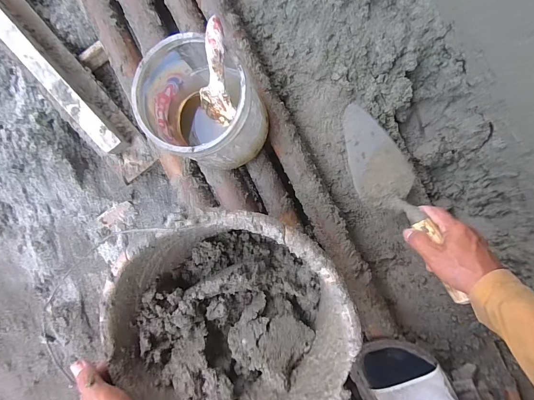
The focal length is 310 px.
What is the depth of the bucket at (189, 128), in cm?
42.6
